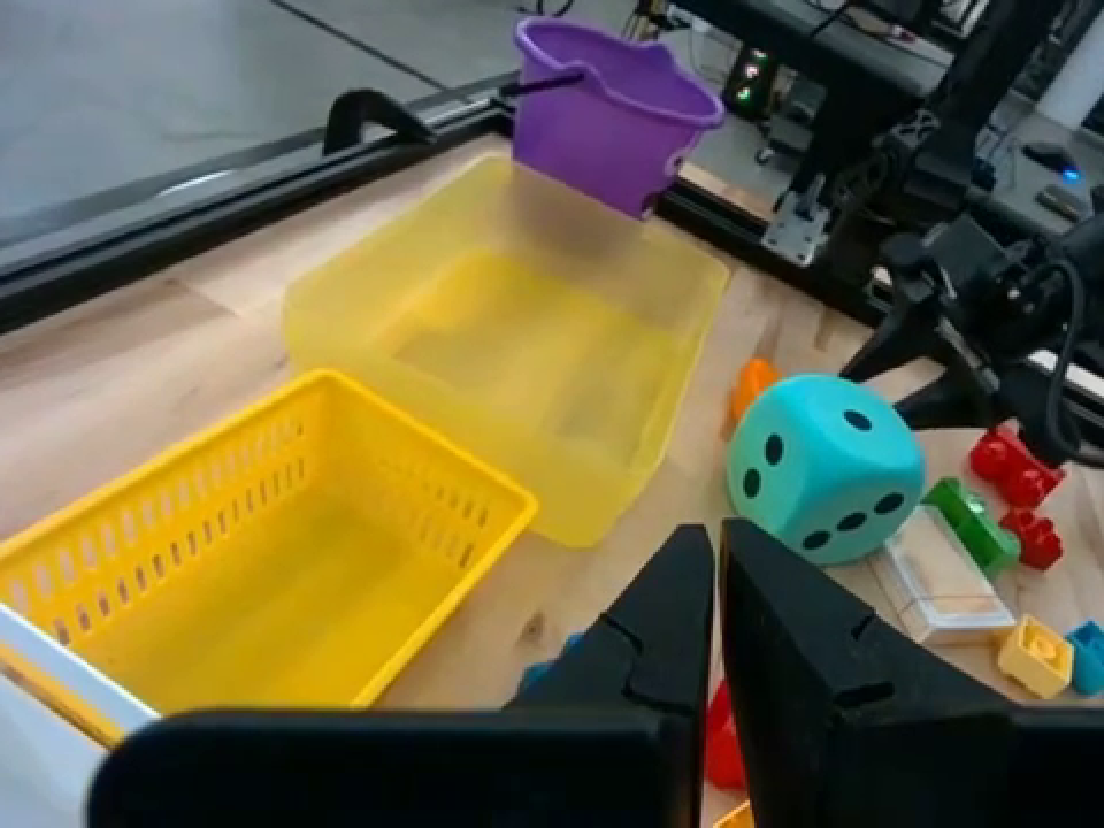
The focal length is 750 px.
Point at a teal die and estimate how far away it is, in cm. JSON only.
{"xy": [826, 461], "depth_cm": 37.2}
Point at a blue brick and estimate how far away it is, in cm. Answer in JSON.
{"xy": [1102, 658], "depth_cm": 42.9}
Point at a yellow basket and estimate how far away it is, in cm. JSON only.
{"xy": [249, 578], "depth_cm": 29.8}
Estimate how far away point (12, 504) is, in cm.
28.4
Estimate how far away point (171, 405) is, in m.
0.347
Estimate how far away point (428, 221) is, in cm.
45.0
